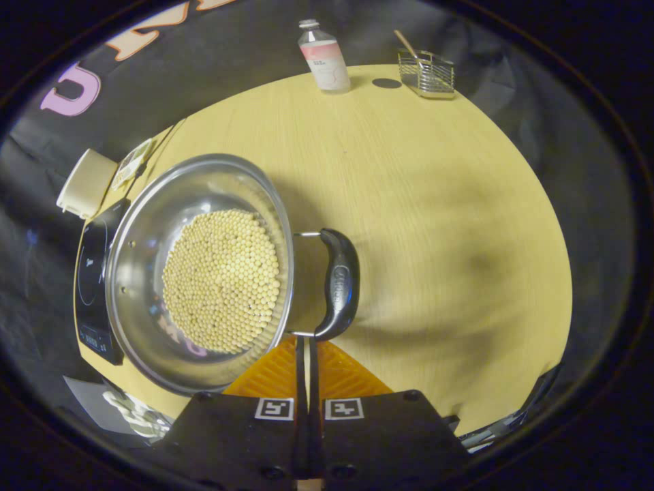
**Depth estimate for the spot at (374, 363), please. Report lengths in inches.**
roughly 6.8 in

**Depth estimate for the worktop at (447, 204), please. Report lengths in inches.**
roughly 8.1 in

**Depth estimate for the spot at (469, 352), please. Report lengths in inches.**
roughly 6.1 in

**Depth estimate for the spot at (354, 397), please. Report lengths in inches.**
roughly 2.9 in

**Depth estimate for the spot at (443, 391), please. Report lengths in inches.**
roughly 5.8 in

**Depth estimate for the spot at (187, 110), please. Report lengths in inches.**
roughly 15.3 in

